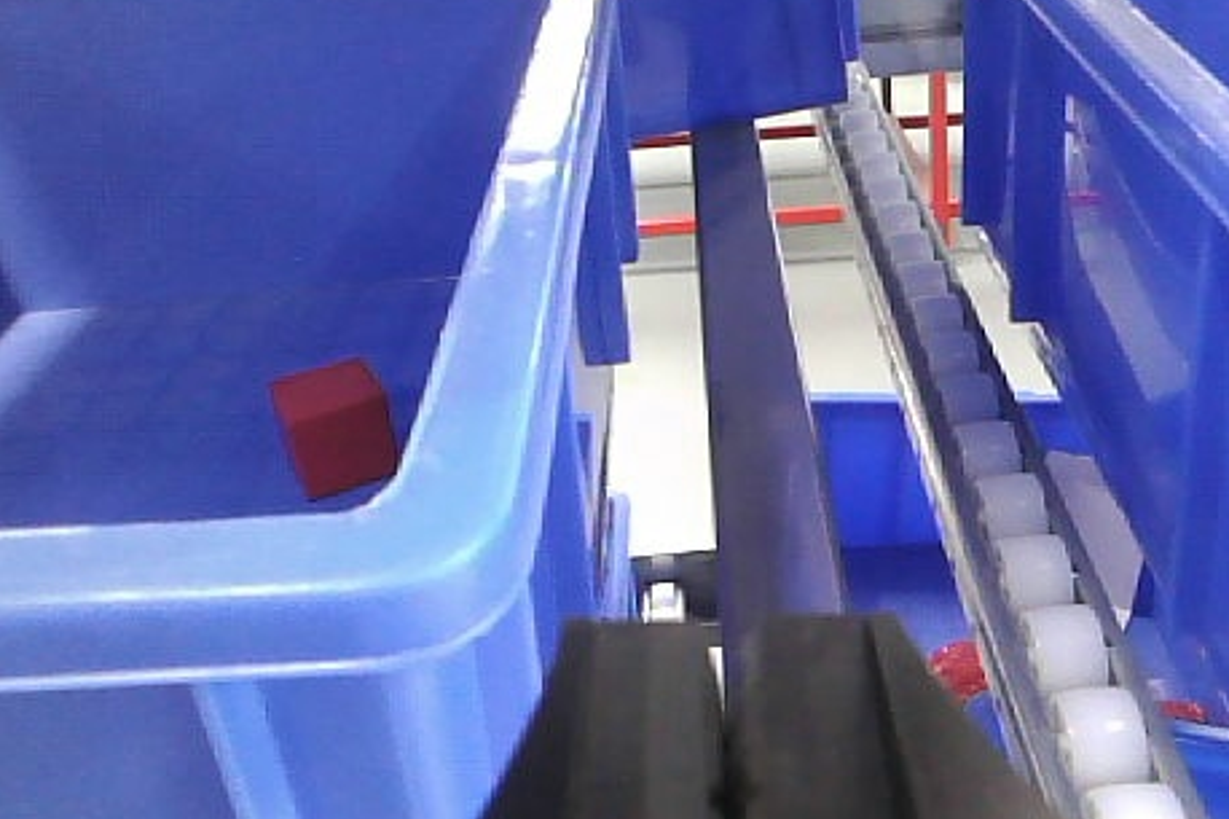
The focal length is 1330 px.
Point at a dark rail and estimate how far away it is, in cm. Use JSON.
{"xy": [763, 393], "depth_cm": 49.6}
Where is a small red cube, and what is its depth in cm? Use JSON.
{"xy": [334, 425], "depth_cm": 48.6}
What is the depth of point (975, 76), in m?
0.57
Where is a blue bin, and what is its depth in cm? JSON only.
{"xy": [484, 527], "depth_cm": 17.8}
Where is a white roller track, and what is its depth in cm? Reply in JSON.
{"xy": [994, 527], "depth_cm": 46.2}
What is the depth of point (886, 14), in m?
1.05
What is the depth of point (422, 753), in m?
0.19
